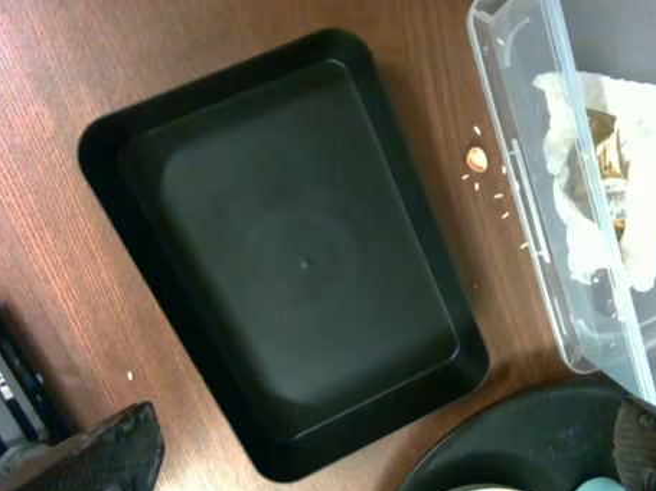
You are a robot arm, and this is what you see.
1. To pick up the shallow black tray @ (251, 172), how wide is it across?
around 7.8 in
2. How long is the shallow black tray @ (251, 172), measured along its longest visible side?
around 11.1 in
3. How far does the camera sit from the shallow black tray @ (251, 172)?
around 12.9 in
